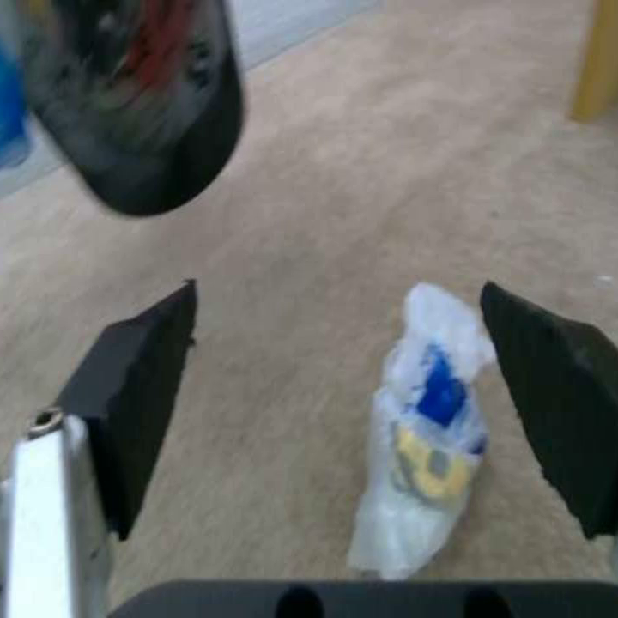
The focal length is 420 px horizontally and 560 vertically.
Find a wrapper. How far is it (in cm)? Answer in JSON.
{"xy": [425, 438], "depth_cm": 25.0}
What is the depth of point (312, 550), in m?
0.285
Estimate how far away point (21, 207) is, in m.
0.642
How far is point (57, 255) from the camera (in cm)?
54.6
